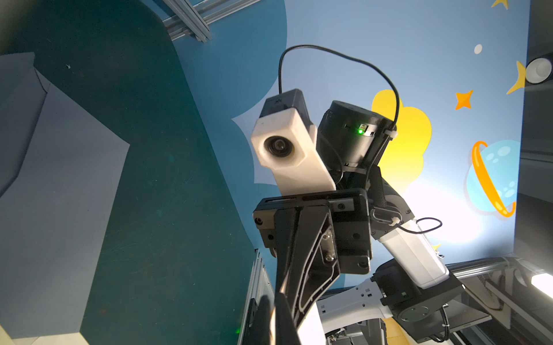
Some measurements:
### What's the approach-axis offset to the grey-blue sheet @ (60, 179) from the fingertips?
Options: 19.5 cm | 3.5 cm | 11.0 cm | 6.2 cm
11.0 cm

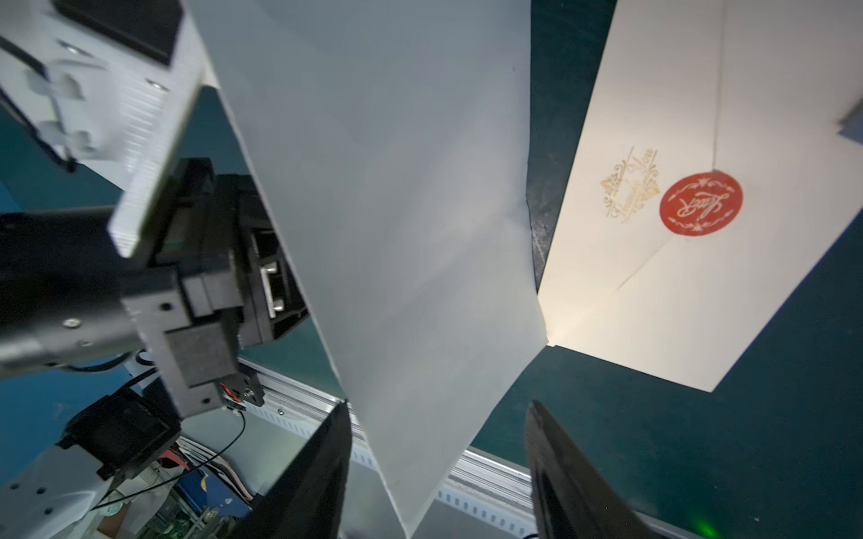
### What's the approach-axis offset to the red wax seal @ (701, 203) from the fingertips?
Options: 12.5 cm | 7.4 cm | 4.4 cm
7.4 cm

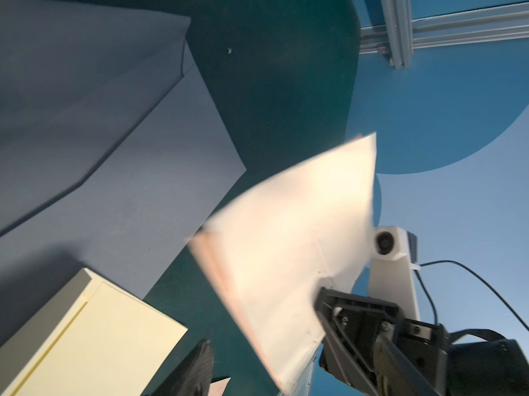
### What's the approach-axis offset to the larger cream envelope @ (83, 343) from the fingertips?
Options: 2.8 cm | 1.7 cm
2.8 cm

